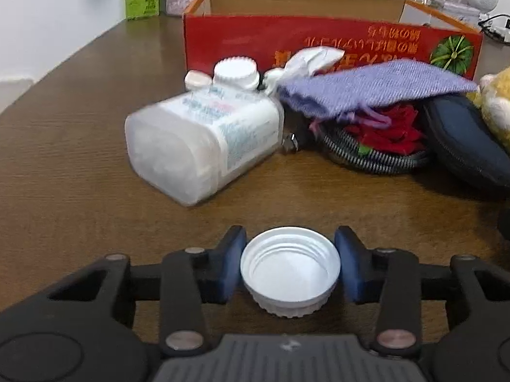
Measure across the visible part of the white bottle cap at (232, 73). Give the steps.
Actual size ≈ 3.9 cm
Edges: (213, 73), (258, 73)
Apparent size = 258 - 213 = 45 px
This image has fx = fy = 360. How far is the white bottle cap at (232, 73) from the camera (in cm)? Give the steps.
Depth = focal length * actual size / apparent size = 360 * 3.9 / 45 = 31.2 cm
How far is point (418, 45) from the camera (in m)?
0.366
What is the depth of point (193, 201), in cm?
19.3
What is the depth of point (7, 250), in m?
0.152
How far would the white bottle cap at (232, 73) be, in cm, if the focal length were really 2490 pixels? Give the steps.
Depth = focal length * actual size / apparent size = 2490 * 3.9 / 45 = 215.8 cm
